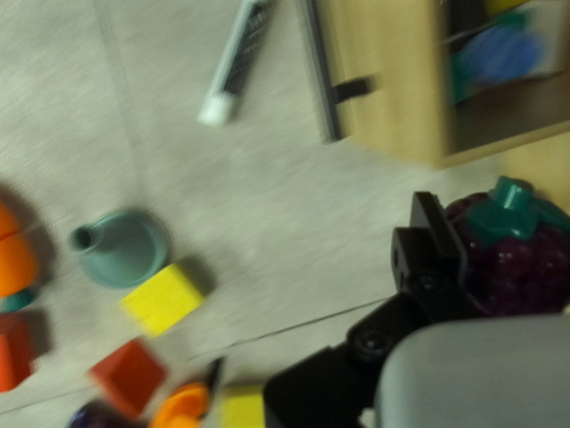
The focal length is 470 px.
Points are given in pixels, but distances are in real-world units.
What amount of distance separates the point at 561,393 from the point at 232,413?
0.336 metres

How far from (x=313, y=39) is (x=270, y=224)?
154 millimetres

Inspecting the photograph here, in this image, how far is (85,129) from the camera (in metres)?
0.320

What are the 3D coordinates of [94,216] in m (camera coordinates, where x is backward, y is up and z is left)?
(-0.337, -0.002, 0.132)

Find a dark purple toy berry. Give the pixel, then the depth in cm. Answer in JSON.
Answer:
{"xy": [512, 260], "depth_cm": 13.0}

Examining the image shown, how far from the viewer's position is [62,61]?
307 mm

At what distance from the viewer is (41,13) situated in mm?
297

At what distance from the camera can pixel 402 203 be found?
1.266 ft

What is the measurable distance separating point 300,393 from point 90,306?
0.298 meters

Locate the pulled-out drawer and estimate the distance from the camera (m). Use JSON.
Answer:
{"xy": [397, 67], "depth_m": 0.232}

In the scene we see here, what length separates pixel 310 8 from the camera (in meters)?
0.249

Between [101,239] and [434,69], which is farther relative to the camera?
[101,239]

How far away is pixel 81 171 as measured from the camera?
0.327 metres

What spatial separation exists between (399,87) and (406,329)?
162 millimetres

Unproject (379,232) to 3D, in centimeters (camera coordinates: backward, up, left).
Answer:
(-38.9, -1.6, -7.9)

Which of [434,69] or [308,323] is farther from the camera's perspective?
[308,323]

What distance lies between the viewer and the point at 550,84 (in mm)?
316

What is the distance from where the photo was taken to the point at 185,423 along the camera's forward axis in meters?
0.353

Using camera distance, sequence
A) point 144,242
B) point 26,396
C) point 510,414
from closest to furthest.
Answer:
point 510,414 → point 144,242 → point 26,396

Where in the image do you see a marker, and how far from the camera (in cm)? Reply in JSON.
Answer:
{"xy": [234, 58], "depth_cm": 31.3}
